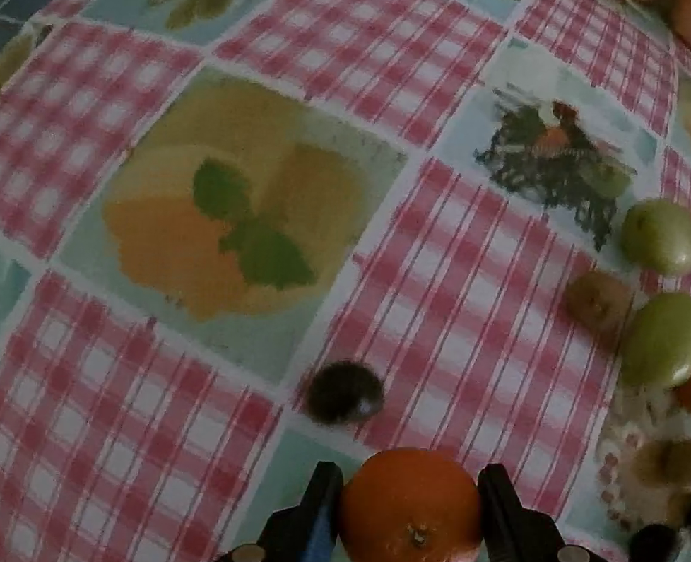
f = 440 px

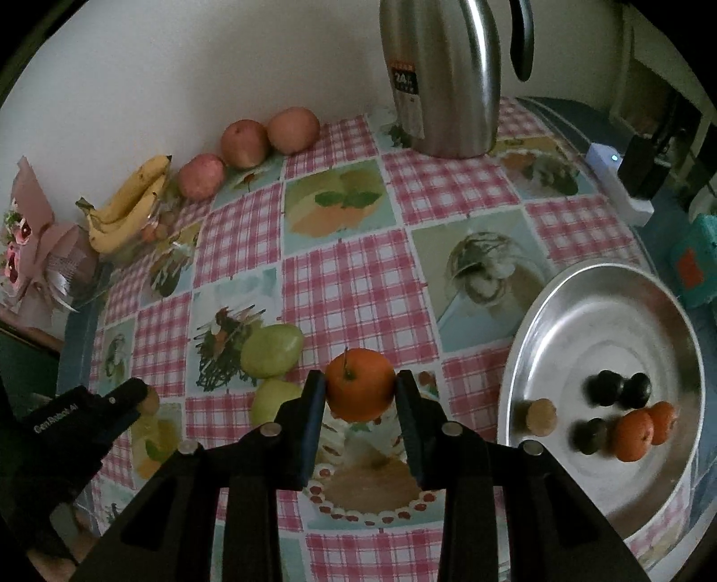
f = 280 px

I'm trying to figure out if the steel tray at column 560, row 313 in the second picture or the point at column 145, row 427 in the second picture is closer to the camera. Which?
steel tray at column 560, row 313 in the second picture

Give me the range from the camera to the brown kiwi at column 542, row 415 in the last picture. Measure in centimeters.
14.4

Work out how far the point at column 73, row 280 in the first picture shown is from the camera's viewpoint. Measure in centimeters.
15.8

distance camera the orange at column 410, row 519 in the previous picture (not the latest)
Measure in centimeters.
8.6

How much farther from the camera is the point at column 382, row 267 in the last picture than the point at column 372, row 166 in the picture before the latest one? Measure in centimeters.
4.8

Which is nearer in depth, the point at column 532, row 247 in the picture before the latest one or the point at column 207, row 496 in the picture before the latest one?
point at column 207, row 496 in the picture before the latest one

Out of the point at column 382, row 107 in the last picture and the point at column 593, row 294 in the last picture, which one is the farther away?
point at column 382, row 107 in the last picture

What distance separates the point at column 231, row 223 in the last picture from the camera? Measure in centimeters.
30.9

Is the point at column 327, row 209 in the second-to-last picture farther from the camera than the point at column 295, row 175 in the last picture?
no

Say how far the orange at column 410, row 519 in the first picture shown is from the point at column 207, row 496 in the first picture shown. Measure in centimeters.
8.8

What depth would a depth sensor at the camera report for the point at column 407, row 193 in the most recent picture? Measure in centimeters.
25.9

